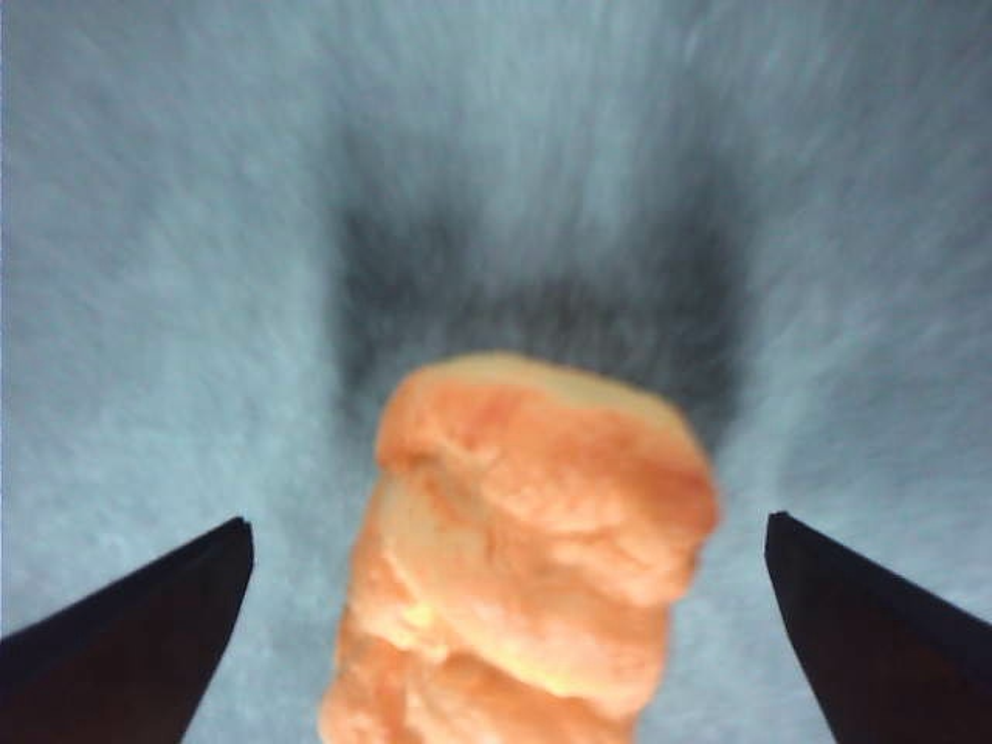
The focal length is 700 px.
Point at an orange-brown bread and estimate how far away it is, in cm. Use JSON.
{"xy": [543, 515], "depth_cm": 10.6}
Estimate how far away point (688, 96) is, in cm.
12.5
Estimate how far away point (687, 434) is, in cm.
11.6
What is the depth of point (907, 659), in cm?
8.5
